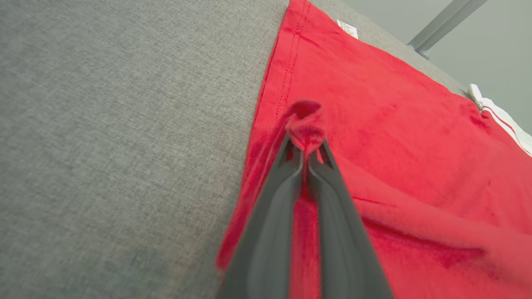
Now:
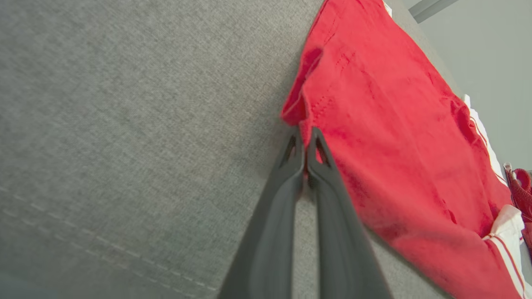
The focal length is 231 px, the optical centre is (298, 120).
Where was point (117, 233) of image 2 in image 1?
out of view
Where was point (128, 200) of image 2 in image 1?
out of view
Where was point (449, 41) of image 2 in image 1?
[484, 50]
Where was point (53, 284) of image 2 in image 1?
out of view
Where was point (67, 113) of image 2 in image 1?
out of view
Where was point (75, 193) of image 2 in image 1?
out of view
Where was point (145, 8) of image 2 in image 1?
out of view
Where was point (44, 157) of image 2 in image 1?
out of view
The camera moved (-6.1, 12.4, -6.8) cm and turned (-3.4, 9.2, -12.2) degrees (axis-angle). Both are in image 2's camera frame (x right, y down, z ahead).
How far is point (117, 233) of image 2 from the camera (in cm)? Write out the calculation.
In image 1: out of view, so can't triangulate
Depth by eye: about 8.3 cm
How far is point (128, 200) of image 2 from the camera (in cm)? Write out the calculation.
In image 1: out of view, so can't triangulate
Depth by eye: about 8.8 cm
